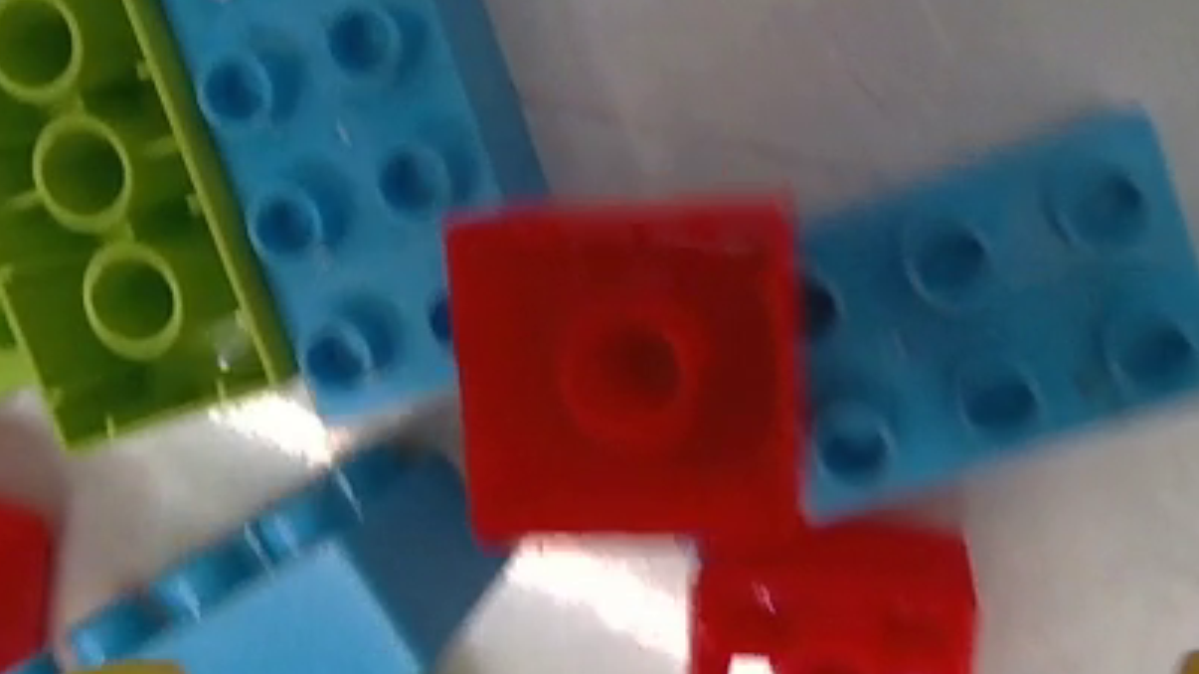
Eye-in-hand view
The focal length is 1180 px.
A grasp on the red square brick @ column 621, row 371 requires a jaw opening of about 3.3 cm.
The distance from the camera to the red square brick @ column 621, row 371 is 11.3 cm.
